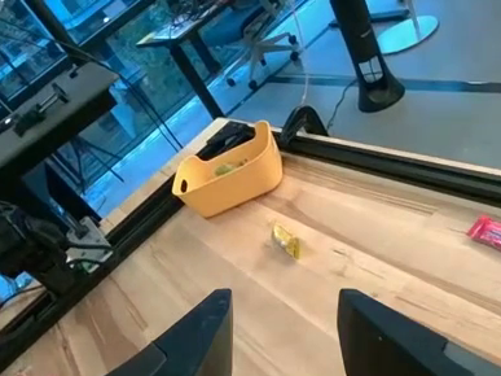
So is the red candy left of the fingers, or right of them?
right
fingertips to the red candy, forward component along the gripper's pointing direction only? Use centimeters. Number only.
23.8
